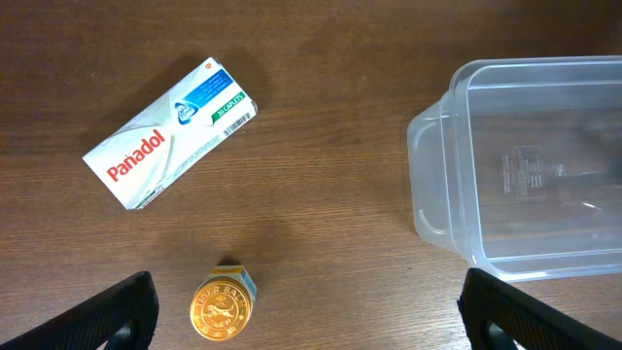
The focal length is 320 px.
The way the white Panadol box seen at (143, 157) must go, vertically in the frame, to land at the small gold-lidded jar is down.
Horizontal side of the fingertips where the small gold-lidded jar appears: left
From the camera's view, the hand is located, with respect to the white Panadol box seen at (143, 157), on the right.
